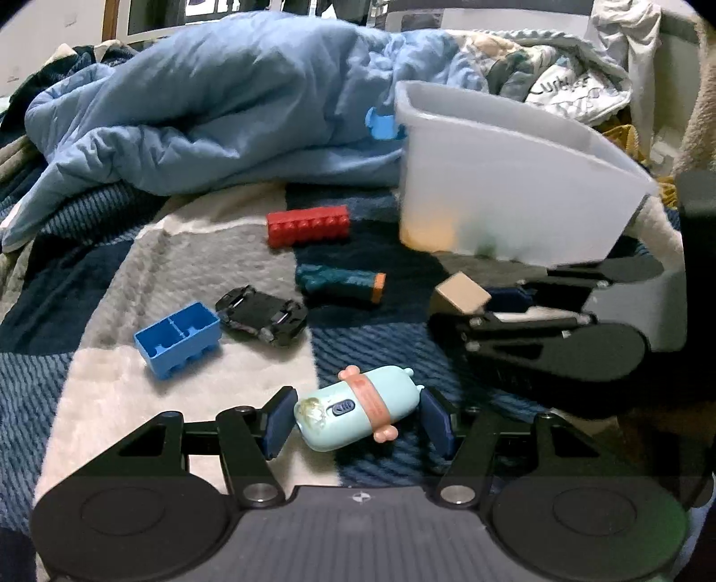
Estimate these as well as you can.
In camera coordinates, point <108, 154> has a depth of 23.5 cm.
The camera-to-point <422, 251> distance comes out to 30.7 cm.
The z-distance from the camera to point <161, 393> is 15.9 cm.
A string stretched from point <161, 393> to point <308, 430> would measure 9.1 cm.
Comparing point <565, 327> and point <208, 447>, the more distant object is point <565, 327>.
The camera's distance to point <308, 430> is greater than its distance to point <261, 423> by 3.2 cm.
